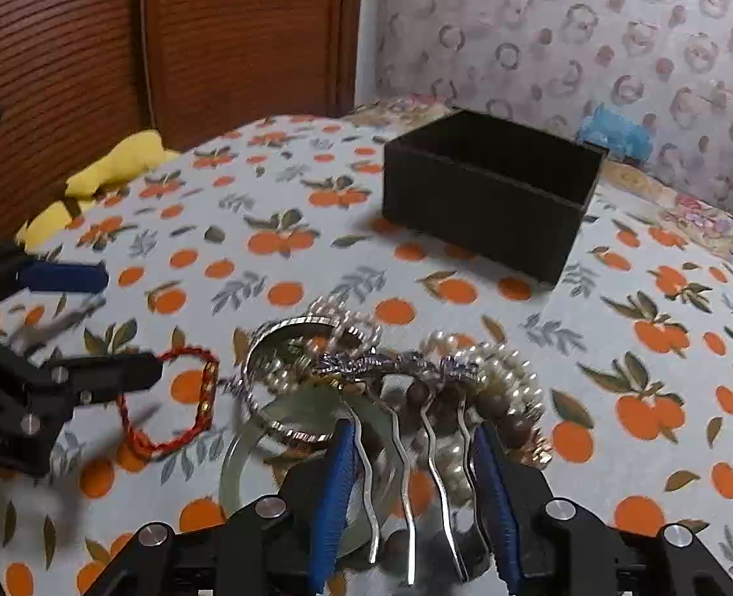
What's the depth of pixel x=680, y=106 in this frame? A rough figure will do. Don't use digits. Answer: One thousand three hundred twenty-five millimetres.
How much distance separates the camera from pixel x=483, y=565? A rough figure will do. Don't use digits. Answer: One hundred twelve millimetres.
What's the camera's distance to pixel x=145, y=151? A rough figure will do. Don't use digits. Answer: Five hundred ninety-one millimetres.
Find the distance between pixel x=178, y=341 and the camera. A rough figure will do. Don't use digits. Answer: One hundred ninety-six millimetres.
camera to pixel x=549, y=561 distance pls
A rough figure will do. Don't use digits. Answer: Fifty-five millimetres.
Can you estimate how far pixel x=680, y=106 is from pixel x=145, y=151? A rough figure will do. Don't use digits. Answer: Two thousand one hundred twenty-nine millimetres.
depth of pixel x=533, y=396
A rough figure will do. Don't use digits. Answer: One hundred forty-eight millimetres.
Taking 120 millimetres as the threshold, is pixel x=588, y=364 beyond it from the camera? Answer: Yes.
